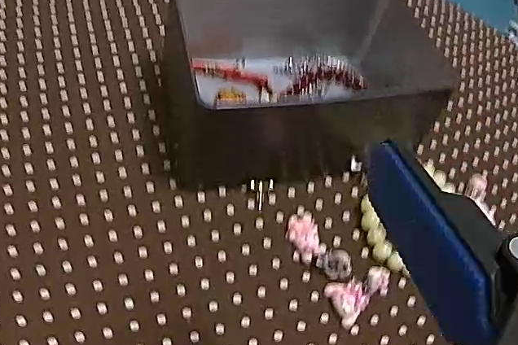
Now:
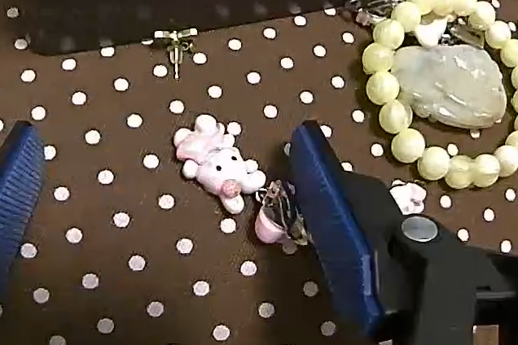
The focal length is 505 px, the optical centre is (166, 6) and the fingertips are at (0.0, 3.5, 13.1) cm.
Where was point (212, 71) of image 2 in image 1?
[279, 206]
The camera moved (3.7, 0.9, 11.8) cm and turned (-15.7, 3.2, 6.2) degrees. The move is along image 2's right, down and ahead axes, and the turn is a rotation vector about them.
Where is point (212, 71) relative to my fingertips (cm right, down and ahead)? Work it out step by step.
Same point in image 1: (279, 206)
Lens distortion: too large to triangulate
Depth by eye ≈ 14.1 cm
Right of the camera = (x - centre x) * depth / focal length = (212 - 166) * 14.1 / 505 = 1.3 cm
Down from the camera = (y - centre y) * depth / focal length = (71 - 6) * 14.1 / 505 = 1.8 cm
From the fingertips = (right, down, depth) - fingertips = (1.3, 1.8, 14.1) - (0.0, 3.5, 13.1) = (1.3, -1.7, 1.0) cm
Between the fingers? maybe
